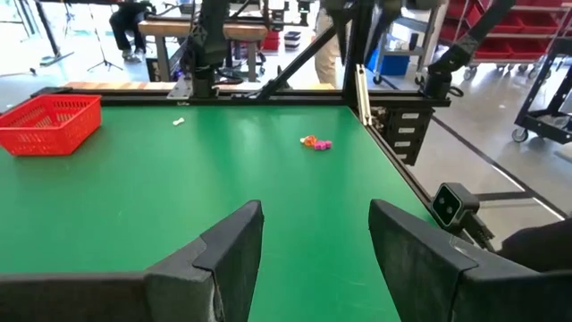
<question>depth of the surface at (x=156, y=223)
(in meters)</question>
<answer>around 0.356m</answer>
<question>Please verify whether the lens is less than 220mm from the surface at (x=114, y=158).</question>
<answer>no</answer>
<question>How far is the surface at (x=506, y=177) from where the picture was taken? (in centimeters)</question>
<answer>around 210.0cm</answer>
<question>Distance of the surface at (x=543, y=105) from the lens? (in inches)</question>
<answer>around 104.2in</answer>
